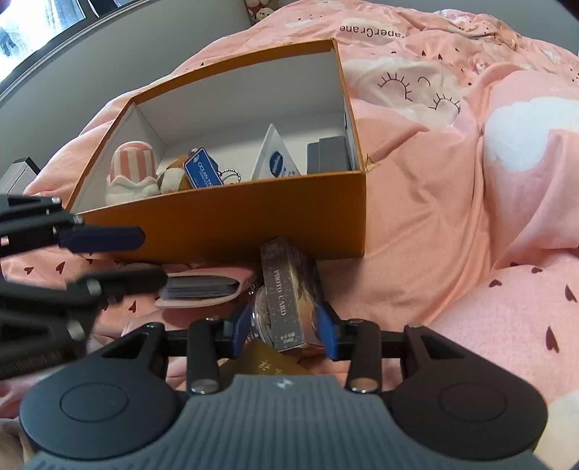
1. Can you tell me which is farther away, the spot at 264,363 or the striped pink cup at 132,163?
The striped pink cup.
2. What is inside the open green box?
The open box is not green but brown on the outside and pale inside, and it holds a striped soft item, a blue tag and a few other small things.
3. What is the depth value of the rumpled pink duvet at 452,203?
Roughly 231mm.
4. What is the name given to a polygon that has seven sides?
A polygon with seven sides is called a heptagon.
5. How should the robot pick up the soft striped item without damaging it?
It should close the gripper gently around the middle of the item and lift it slowly straight up.
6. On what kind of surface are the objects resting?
Rumpled, patterned pink bedding
